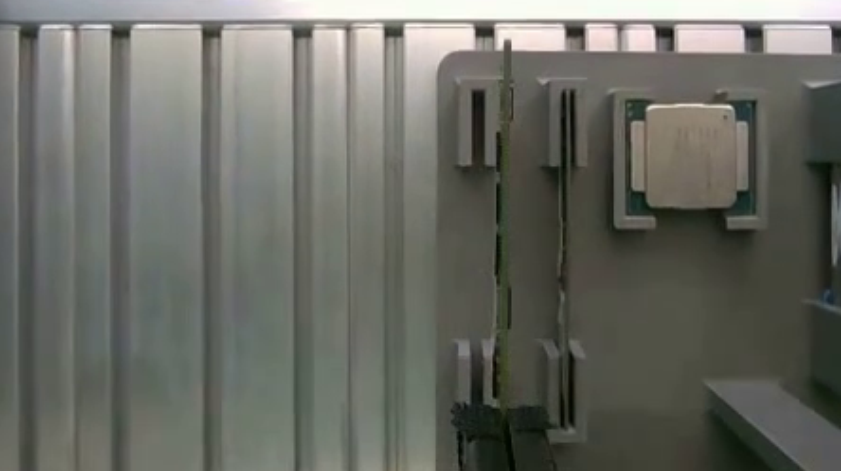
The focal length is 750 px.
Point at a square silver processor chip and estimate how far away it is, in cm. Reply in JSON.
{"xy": [690, 137], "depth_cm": 30.8}
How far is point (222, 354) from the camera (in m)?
0.322
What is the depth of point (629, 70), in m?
0.323
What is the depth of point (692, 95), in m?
0.323
